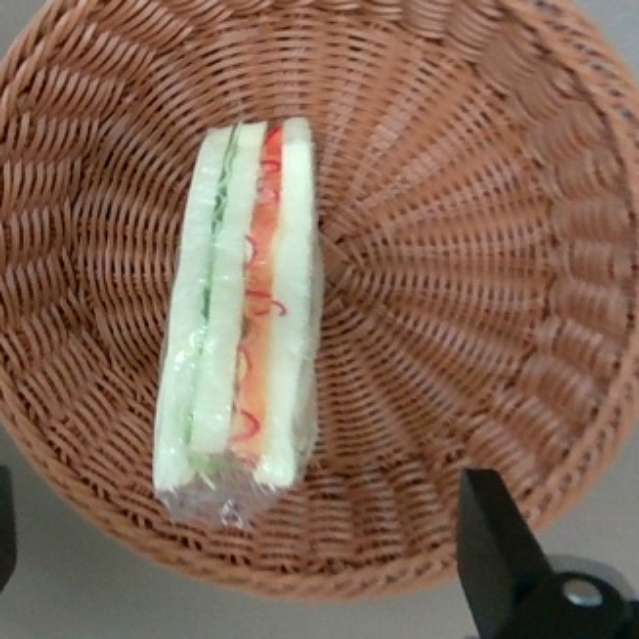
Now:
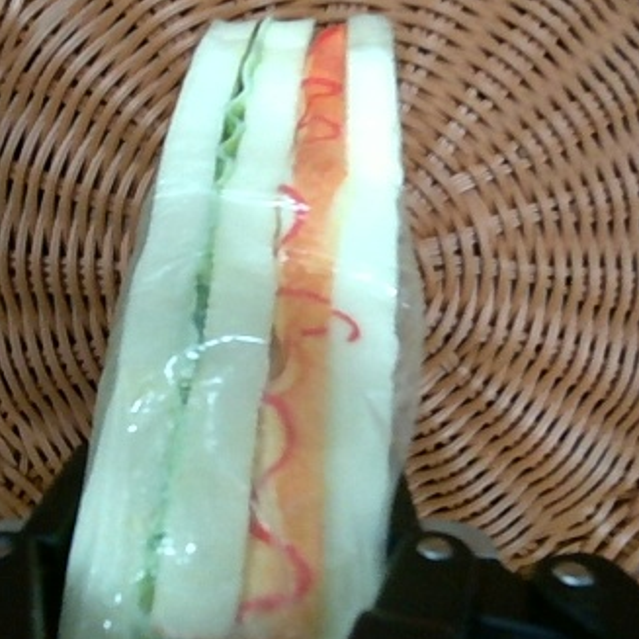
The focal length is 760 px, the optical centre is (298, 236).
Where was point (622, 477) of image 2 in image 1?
[506, 369]
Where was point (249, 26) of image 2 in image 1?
[227, 132]
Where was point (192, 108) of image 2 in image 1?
[199, 191]
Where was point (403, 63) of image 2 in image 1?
[323, 137]
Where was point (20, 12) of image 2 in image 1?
[97, 133]
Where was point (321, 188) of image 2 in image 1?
[265, 235]
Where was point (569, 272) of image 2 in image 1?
[445, 248]
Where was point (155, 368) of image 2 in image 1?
[185, 339]
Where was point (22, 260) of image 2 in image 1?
[120, 278]
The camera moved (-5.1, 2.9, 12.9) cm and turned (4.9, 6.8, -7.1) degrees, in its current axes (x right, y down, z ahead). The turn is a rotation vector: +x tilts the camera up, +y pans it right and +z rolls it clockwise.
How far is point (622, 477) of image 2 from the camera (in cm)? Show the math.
Match in image 1: (506, 369)
Lens distortion: small
Corrected for the turn = (506, 369) rotated by (-4.9, -6.8, 7.1) degrees = (393, 452)
Parallax in x = 393 - 622 = -229 px
Pixels from centre = 393 - 298 = 95 px
Depth = (focal length * move right - pixels from centre * move ahead) / parallax = (760 * (-5.1) - 95 * 12.9) / (-229) = (-3876 - 1225.5) / (-229) = -5101.5 / (-229) = 22.3 cm
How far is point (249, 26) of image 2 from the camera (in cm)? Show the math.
Match in image 1: (227, 132)
Lens distortion: small
Corrected for the turn = (227, 132) rotated by (-4.9, -6.8, 7.1) degrees = (145, 183)
Parallax in y = 183 - 26 = 157 px
Pixels from centre = 183 - 236 = -53 px
Depth = (focal length * move down - pixels from centre * move ahead) / parallax = (760 * 2.9 - (-53) * 12.9) / 157 = (2204 - (-683.7)) / 157 = 2887.7 / 157 = 18.4 cm
